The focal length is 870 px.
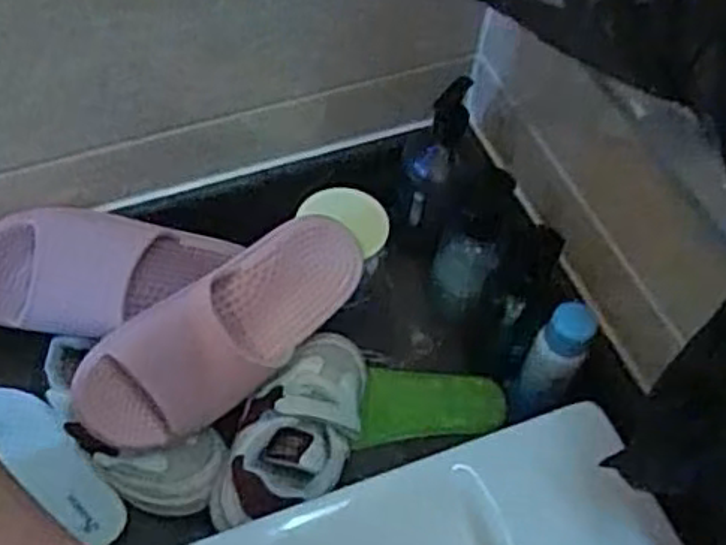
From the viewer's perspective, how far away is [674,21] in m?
0.421

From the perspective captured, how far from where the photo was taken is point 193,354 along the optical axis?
0.620 metres

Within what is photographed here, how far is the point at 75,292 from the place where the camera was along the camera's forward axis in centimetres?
68.3

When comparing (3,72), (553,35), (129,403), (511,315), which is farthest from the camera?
(511,315)

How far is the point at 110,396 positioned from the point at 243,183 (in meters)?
0.224

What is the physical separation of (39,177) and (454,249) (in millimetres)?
341

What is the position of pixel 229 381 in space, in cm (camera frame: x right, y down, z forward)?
(-9.9, 8.0, 63.8)

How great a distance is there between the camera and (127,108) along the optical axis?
0.632m

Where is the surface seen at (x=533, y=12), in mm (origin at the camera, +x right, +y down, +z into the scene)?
(86, -131, 442)

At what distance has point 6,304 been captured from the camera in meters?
0.670

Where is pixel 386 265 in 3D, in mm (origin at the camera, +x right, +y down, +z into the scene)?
(22, -6, 808)

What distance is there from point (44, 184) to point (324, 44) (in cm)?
24.3

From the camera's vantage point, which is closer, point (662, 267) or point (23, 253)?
point (662, 267)

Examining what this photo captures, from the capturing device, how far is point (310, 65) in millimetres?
661

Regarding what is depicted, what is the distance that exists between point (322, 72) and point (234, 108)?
7.5 centimetres

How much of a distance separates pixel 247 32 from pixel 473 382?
347 millimetres

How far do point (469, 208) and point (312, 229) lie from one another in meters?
0.131

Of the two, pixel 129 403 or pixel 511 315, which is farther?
pixel 511 315

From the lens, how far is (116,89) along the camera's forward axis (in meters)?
0.611

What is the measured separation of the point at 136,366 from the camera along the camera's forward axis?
62.4 centimetres

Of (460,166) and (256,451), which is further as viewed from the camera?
(460,166)

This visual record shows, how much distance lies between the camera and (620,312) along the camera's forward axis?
653mm

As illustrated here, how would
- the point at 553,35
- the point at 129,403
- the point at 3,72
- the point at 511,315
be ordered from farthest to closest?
the point at 511,315 > the point at 129,403 > the point at 3,72 > the point at 553,35
